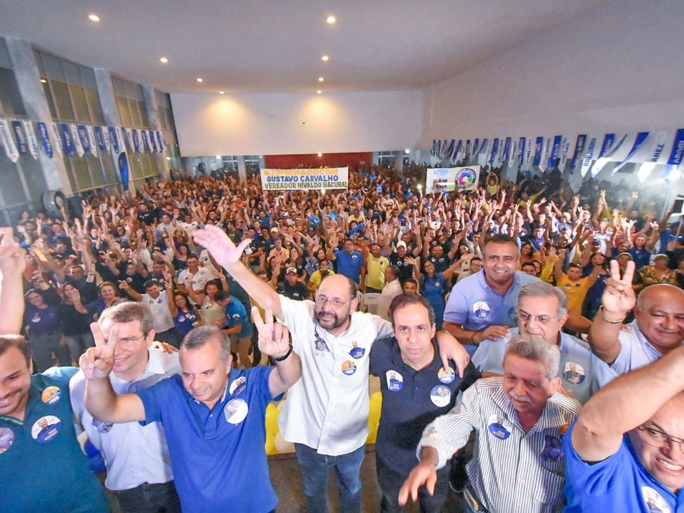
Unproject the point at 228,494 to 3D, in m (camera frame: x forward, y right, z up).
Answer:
(1.72, -0.59, -1.24)

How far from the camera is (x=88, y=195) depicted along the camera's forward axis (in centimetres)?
1125

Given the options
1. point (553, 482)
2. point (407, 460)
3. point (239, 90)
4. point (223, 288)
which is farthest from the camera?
point (239, 90)

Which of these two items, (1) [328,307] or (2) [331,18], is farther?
(2) [331,18]

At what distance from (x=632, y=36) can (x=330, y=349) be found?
8.75m

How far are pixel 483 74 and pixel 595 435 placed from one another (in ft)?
47.3

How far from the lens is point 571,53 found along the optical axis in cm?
819

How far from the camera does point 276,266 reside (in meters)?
4.84

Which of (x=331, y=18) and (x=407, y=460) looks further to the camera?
(x=331, y=18)

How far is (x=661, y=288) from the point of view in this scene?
2.05m

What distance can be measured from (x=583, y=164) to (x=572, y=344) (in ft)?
26.4

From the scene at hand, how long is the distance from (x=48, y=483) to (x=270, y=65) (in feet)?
43.1

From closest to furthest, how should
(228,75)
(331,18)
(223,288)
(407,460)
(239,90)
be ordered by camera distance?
(407,460), (223,288), (331,18), (228,75), (239,90)

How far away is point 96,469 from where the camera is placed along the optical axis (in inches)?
107

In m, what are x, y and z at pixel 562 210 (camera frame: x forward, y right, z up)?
(8.65, 5.69, 1.18)

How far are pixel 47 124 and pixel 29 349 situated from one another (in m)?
10.6

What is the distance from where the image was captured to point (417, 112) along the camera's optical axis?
19.2 meters

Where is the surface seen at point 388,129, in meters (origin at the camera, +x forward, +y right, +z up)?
(19.38, 2.71, 7.41)

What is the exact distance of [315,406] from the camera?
2.18m

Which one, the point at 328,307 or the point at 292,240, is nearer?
the point at 328,307

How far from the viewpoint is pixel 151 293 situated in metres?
4.20

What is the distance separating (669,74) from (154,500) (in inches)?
364

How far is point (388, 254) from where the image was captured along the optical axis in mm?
5625
